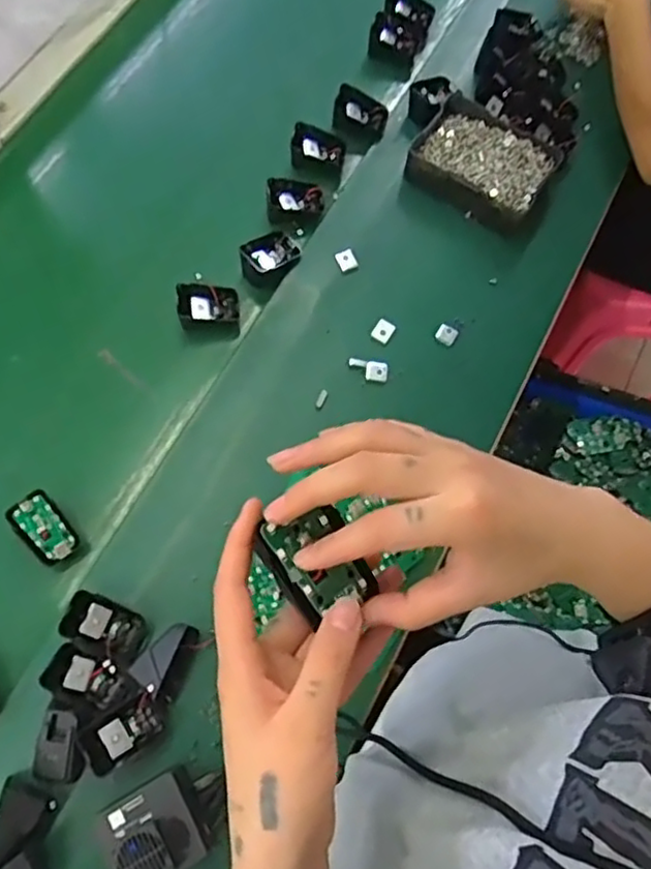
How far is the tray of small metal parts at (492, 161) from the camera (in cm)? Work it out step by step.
Edges: (422, 129), (539, 197)
Physical size ≈ 16.5 cm
Size in the image = √((539 − 422)² + (197 − 129)²) = 135 px
Focal length ≈ 680 px
Depth = focal length × physical size ÷ size in the image = 680 × 16.5 ÷ 135 = 83.1 cm
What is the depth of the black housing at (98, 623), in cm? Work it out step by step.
Edges: (66, 610), (142, 646)
Physical size ≈ 7.8 cm
Size in the image = √((142 − 66)² + (646 − 610)²) = 84 px
Depth = focal length × physical size ÷ size in the image = 680 × 7.8 ÷ 84 = 63.1 cm
